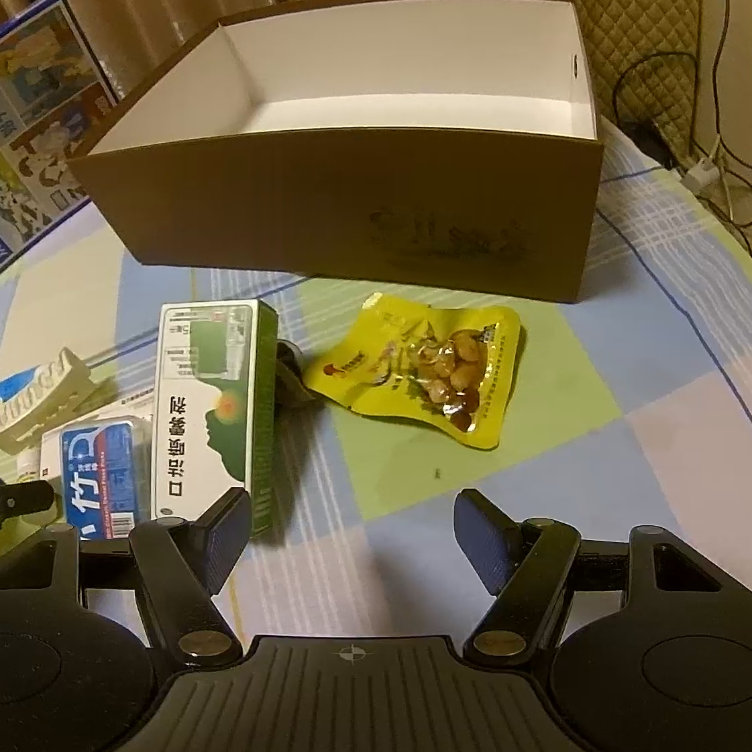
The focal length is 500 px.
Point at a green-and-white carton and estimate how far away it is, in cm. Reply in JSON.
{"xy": [212, 424], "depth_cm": 23.7}
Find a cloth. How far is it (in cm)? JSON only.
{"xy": [679, 400], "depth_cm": 23.7}
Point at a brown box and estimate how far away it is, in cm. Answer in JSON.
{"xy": [410, 136], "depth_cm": 21.5}
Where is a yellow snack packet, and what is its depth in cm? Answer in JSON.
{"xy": [440, 366], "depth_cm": 26.5}
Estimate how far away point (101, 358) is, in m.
0.354
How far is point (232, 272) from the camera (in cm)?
36.4
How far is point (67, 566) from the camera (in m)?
0.070
